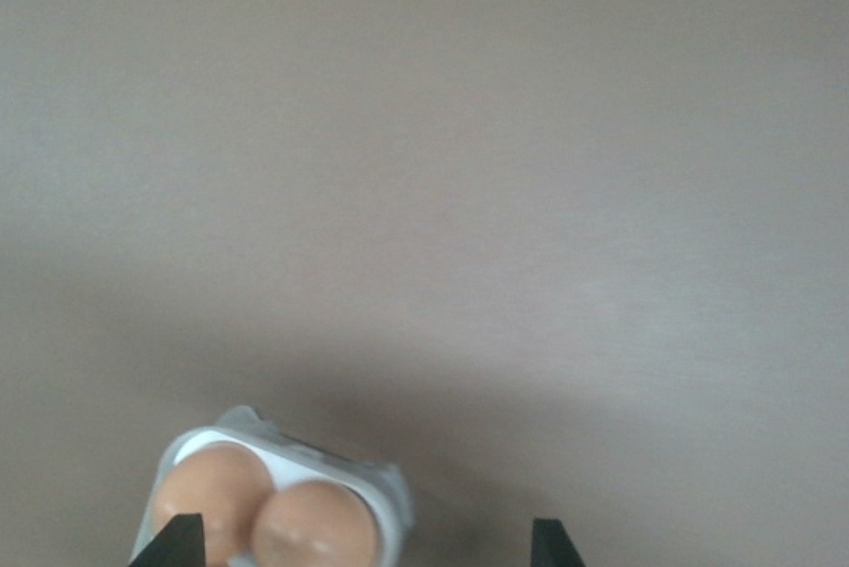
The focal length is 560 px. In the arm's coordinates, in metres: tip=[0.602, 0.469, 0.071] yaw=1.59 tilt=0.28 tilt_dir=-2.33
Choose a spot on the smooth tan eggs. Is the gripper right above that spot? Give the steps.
Smooth tan eggs: at (313, 537)
Spot straight below the gripper: (419, 482)
Offset right in the image ≈ -0.027 m
Offset up in the image ≈ -0.008 m
Image right, in the arm's axes = (cos(yaw), sin(yaw)) = (cos(1.59), sin(1.59)) = (-0.019, 1.000)
Image up, in the arm's axes = (-sin(yaw), cos(yaw)) = (-1.000, -0.019)
Move = offset right × image right + offset up × image up = -0.027 × (-0.019, 1.000) + (-0.008) × (-1.000, -0.019) = (0.009, -0.027) m
Target = tip + move = (0.602, 0.469) + (0.009, -0.027) = (0.611, 0.442) m
Distance to move = √(0.009² + (-0.027)²) = 0.028 m
Lined up (within 0.02 m)? 0.028 ≥ 0.02, so no
